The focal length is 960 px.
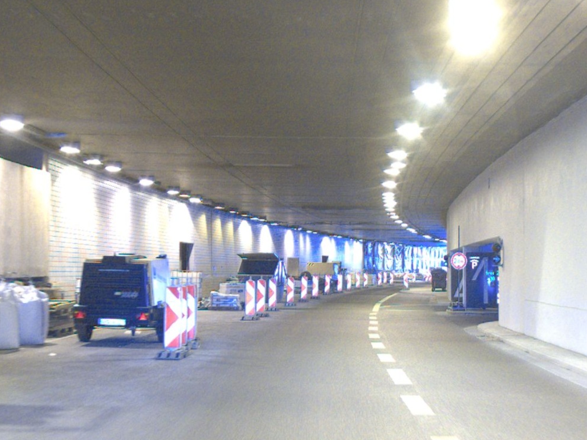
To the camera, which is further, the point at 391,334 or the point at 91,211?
the point at 91,211

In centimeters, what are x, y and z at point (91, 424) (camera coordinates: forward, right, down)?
(939, -199, 192)

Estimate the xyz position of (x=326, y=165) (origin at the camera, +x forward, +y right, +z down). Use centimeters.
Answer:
(2846, 98, -154)

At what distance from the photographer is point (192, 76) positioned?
1549cm

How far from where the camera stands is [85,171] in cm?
2802

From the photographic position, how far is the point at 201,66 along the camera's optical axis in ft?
48.2

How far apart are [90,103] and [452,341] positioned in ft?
29.5

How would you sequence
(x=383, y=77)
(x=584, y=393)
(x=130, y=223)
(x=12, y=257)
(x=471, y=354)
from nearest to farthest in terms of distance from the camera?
1. (x=584, y=393)
2. (x=383, y=77)
3. (x=471, y=354)
4. (x=12, y=257)
5. (x=130, y=223)

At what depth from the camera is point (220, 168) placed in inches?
1161

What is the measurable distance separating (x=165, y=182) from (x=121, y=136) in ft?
39.3

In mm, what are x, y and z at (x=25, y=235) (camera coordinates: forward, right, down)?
(22731, -6269, 343)

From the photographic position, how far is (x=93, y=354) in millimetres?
17186

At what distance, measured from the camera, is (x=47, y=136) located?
22612 millimetres

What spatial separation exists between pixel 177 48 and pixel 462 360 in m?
7.06

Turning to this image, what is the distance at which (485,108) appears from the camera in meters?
17.9

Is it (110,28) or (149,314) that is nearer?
(110,28)

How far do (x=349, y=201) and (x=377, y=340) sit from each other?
2302cm

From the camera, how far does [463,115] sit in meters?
18.9

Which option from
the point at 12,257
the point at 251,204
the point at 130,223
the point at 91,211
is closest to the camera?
the point at 12,257

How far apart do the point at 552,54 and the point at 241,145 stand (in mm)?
11828

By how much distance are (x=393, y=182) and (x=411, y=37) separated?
19080 millimetres

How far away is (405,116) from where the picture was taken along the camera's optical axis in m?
19.1

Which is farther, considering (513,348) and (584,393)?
(513,348)
